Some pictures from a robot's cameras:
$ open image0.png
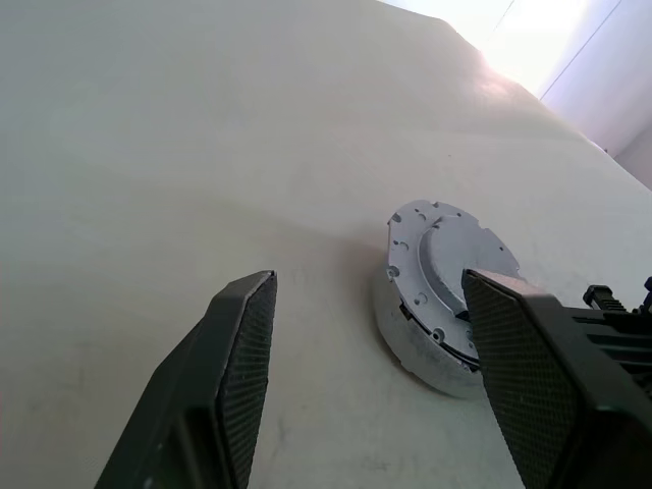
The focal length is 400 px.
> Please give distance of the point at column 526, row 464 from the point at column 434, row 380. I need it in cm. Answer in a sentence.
As the crow flies, the point at column 526, row 464 to the point at column 434, row 380 is 11.2 centimetres.
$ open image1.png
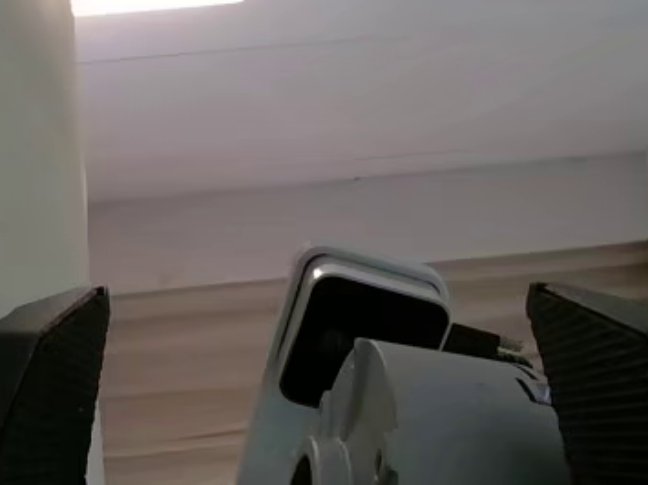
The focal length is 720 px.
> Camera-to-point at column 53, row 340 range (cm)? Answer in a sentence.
The point at column 53, row 340 is at a depth of 7.9 centimetres.
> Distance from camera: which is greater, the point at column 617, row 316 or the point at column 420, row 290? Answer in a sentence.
Ranking the point at column 617, row 316 and the point at column 420, row 290 by depth, the farther comes out as the point at column 420, row 290.
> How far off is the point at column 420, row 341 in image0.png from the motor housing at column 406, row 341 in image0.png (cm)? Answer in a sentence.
Between the motor housing at column 406, row 341 in image0.png and the point at column 420, row 341 in image0.png, the distance is 0.8 centimetres.
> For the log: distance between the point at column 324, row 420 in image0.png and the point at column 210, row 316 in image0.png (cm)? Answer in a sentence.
A string stretched from the point at column 324, row 420 in image0.png to the point at column 210, row 316 in image0.png would measure 10.4 centimetres.
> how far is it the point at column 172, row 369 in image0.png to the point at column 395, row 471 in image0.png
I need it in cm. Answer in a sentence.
The straight-line distance between the point at column 172, row 369 in image0.png and the point at column 395, row 471 in image0.png is 12.4 centimetres.
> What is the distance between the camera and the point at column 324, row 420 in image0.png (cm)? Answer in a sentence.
Looking through the camera, the point at column 324, row 420 in image0.png is about 15.8 centimetres away.
